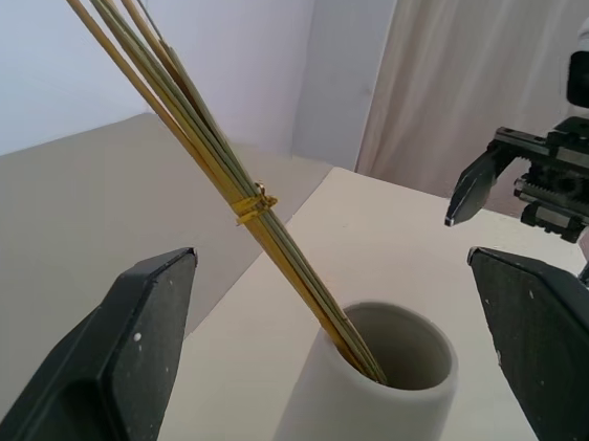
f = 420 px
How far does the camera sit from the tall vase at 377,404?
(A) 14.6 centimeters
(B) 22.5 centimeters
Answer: A
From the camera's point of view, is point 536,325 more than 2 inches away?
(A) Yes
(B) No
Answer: A
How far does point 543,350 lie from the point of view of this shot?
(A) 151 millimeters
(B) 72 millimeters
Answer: B
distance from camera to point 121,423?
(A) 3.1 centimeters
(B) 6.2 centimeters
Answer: B
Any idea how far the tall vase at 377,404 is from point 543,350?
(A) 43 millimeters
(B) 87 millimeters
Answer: B
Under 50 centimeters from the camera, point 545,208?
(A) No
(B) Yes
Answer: B
